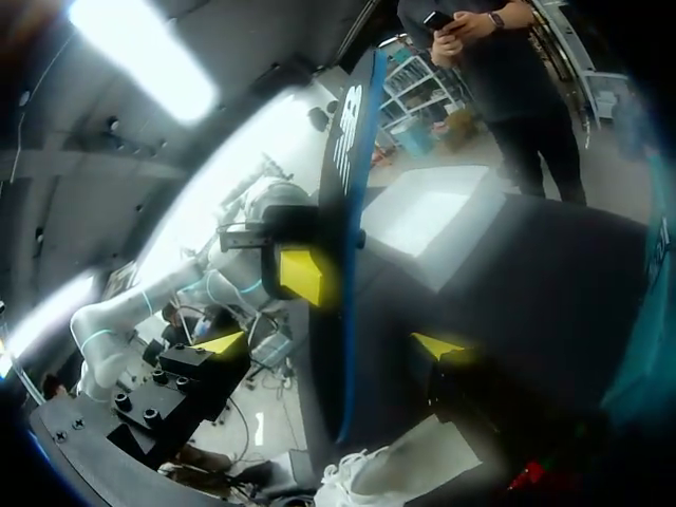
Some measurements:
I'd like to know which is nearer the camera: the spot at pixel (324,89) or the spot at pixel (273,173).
spot at pixel (273,173)
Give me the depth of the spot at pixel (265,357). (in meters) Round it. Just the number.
1.9
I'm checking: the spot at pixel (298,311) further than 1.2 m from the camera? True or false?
false
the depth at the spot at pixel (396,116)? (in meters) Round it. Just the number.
4.0
